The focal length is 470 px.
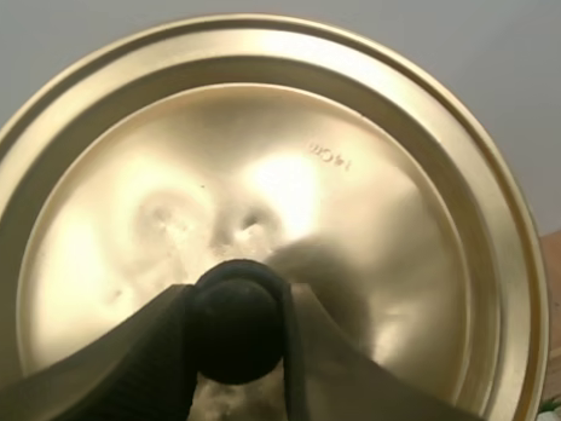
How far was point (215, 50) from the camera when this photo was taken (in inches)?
6.30

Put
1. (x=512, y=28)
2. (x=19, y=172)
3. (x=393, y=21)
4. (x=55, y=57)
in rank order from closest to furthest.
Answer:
1. (x=19, y=172)
2. (x=55, y=57)
3. (x=393, y=21)
4. (x=512, y=28)

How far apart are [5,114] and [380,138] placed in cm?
28.2

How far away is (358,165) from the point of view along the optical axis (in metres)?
0.165

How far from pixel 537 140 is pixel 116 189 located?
1.594 ft

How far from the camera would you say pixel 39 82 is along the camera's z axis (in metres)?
0.319

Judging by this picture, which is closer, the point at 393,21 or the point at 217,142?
the point at 217,142

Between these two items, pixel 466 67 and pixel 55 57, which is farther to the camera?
pixel 466 67

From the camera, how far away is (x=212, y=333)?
0.387 feet

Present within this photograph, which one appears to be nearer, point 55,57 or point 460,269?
point 460,269

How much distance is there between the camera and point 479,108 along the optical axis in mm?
448

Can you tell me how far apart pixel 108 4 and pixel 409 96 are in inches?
9.07

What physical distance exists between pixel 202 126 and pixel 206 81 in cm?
1.6

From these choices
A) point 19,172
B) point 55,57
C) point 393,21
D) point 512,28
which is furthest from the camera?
point 512,28

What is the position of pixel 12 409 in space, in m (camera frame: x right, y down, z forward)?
(-0.036, 0.026, 0.064)

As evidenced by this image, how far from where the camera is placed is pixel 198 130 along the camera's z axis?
0.166 metres

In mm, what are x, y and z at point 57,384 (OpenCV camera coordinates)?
(-34, 26, 72)

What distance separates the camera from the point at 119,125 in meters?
0.167

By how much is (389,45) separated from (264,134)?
0.835 feet

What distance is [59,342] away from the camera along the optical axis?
16.1 cm

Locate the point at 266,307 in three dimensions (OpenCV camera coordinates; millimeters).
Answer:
(-3, 24, 116)

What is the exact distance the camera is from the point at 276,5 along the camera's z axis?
1.081ft

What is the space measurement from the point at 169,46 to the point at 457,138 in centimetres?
10.3
